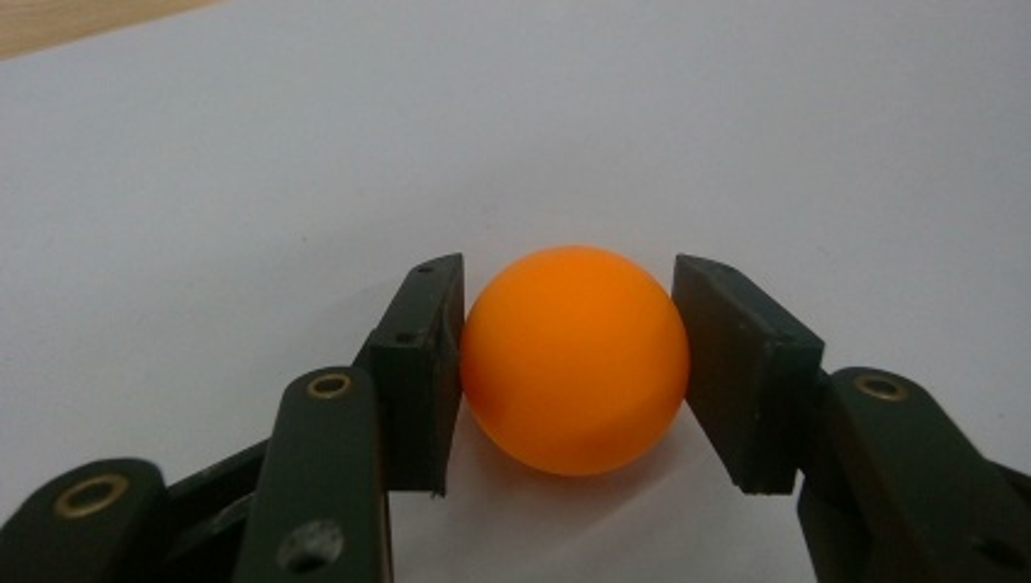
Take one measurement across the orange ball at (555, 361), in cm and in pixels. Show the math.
Physical size ≈ 3.8 cm
Edge pixels: (463, 361), (689, 361)
Apparent size = 689 - 463 = 226 px
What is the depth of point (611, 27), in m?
0.19
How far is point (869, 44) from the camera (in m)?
0.19
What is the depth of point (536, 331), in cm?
8.2
